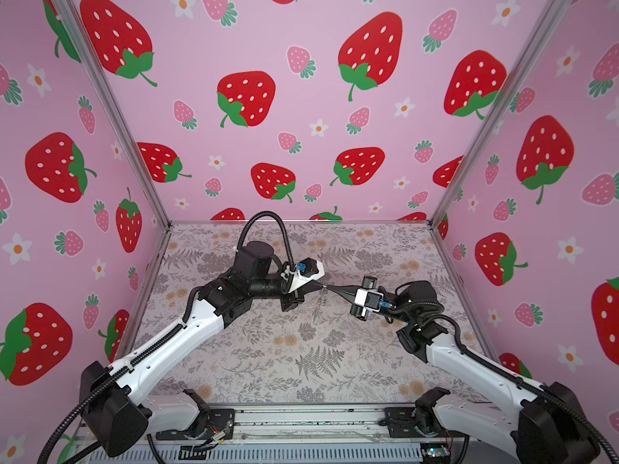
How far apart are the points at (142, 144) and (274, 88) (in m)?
0.494
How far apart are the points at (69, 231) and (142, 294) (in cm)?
40.7
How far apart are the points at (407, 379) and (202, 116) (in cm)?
103.9
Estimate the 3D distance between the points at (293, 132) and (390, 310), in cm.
69.0
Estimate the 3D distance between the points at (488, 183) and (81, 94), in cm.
127.0
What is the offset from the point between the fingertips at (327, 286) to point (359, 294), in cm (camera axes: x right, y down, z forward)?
5.1, 0.2, -10.2
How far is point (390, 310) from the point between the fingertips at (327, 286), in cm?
16.3
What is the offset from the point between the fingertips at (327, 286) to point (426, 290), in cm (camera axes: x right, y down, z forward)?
19.4, -0.5, -9.0
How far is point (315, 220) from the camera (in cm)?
127.6
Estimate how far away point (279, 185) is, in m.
1.136
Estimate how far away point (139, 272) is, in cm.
106.5
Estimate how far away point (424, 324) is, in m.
0.628
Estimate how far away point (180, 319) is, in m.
0.487
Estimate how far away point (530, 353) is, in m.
0.693
